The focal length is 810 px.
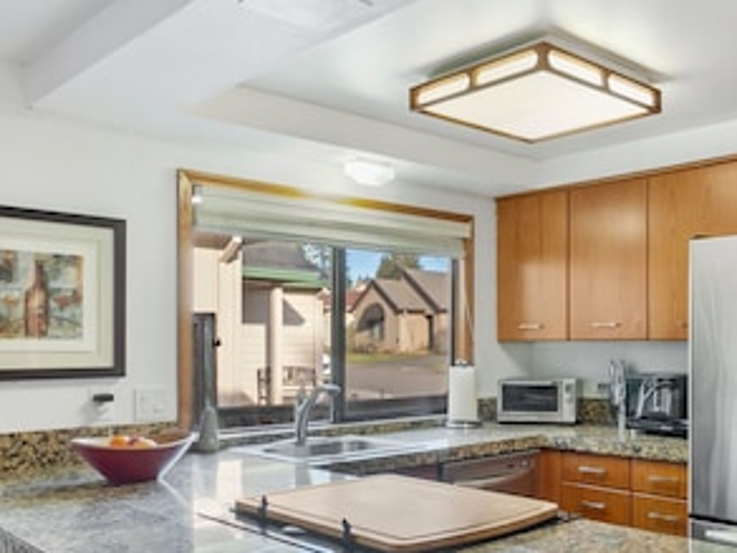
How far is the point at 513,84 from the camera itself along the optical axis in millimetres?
2513

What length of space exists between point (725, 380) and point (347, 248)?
187cm

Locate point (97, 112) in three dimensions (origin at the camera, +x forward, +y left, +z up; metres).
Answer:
(2.98, 0.85, 0.52)

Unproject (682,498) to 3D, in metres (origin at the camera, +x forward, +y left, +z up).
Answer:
(2.90, -1.21, -0.86)

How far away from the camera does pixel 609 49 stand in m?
2.53

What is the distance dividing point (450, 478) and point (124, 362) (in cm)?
126

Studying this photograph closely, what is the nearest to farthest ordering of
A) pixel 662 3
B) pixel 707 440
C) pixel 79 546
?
pixel 79 546 → pixel 662 3 → pixel 707 440

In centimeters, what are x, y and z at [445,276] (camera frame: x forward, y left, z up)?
(425, -41, 0)

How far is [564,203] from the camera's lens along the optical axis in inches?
155

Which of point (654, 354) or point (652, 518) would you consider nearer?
point (652, 518)

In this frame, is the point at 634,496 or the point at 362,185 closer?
the point at 634,496

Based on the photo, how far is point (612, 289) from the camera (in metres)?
3.66

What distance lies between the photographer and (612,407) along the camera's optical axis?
155 inches

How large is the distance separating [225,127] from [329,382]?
127cm

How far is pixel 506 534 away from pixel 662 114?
211 centimetres

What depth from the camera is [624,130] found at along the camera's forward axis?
344 centimetres

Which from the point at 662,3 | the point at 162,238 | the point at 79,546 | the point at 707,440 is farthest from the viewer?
the point at 162,238

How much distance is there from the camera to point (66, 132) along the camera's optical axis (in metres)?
3.09

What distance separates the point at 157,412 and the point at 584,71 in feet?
6.40

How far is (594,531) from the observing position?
66.2 inches

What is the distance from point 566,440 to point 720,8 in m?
1.88

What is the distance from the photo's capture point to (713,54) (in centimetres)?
250

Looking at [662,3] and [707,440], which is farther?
[707,440]
